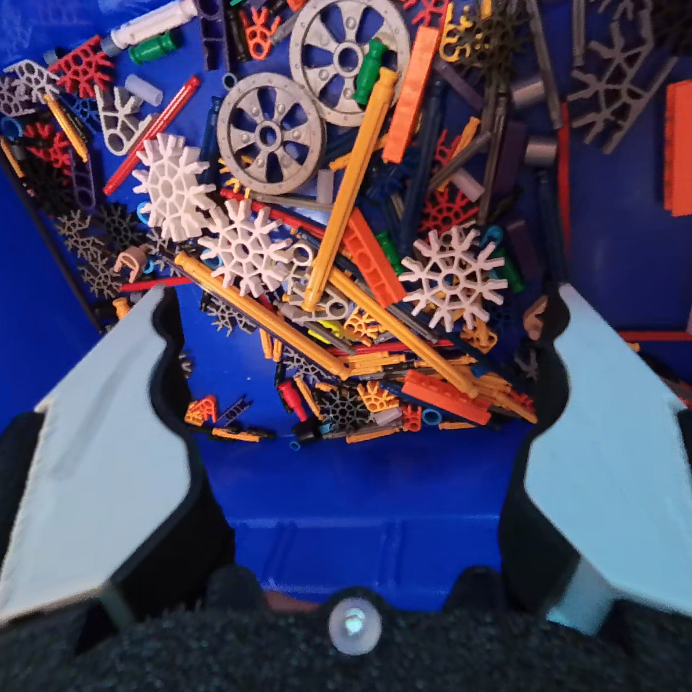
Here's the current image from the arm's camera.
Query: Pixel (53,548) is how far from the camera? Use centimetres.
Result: 6.6 centimetres
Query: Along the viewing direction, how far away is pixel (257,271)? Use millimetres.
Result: 184 millimetres
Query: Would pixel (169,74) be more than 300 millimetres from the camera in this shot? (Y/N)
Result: N
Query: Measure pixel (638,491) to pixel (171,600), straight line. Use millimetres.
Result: 71 millimetres
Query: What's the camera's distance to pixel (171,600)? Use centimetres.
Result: 7.1 centimetres
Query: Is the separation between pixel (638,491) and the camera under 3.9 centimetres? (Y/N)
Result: N
